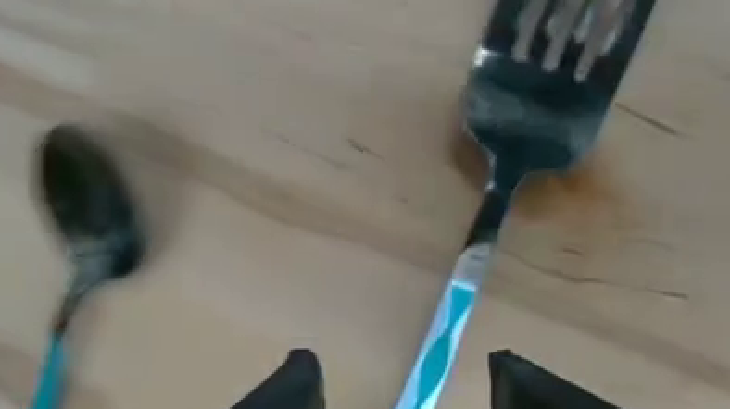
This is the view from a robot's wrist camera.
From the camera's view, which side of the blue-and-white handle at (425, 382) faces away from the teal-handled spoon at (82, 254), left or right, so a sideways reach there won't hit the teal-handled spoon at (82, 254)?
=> right
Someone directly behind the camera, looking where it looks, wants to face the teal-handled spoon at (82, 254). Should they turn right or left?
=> left
